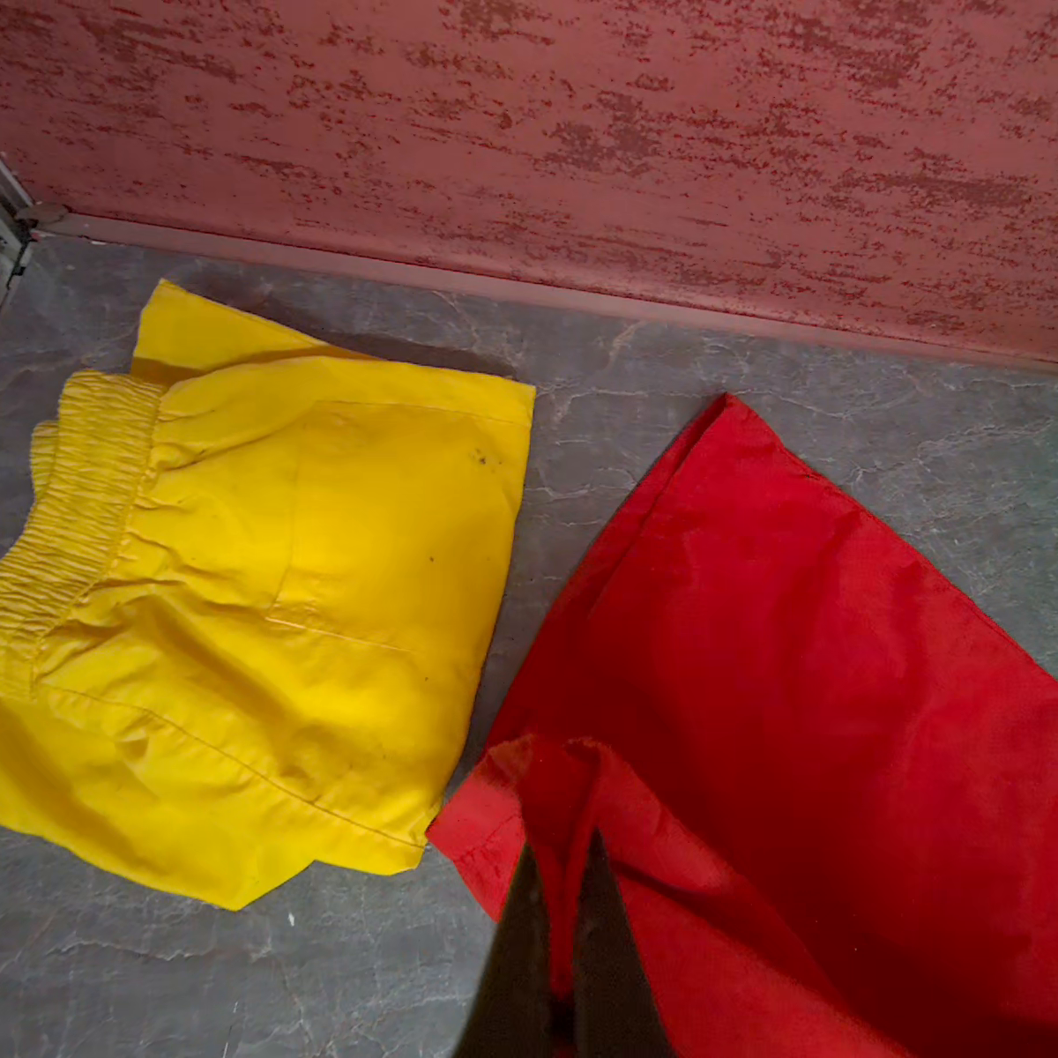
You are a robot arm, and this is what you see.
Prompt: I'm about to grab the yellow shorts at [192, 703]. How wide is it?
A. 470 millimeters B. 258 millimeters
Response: B. 258 millimeters

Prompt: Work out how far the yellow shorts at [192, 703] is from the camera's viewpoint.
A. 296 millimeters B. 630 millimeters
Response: A. 296 millimeters

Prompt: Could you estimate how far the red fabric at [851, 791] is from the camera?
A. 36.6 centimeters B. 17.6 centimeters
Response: A. 36.6 centimeters

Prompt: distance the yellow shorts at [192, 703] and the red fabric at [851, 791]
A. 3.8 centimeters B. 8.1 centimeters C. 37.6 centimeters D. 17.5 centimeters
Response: C. 37.6 centimeters

